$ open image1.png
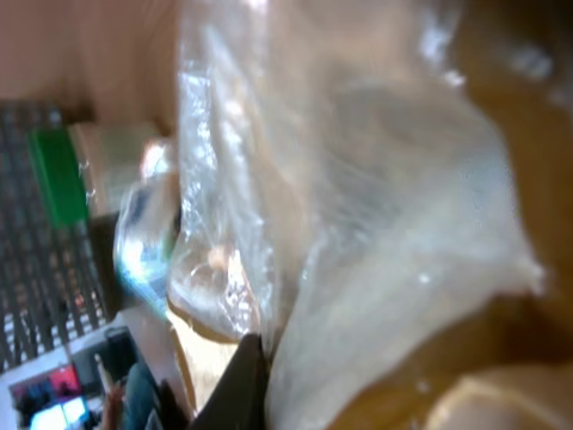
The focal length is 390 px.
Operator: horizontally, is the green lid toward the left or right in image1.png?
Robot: left
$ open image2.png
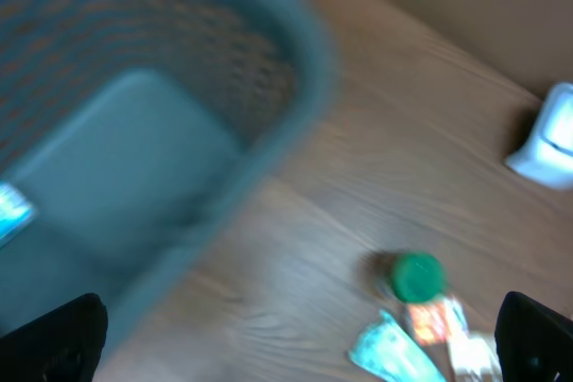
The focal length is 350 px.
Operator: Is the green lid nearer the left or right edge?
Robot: right
